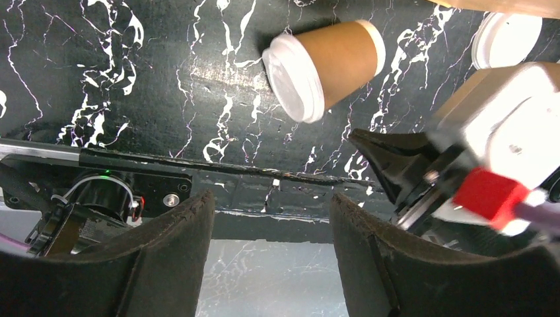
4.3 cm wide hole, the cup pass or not No
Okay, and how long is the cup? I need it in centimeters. Looks like 11.9 cm.
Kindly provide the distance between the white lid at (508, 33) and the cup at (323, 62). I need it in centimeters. It's about 28.1 cm.
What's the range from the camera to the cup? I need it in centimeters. Approximately 25.1 cm.
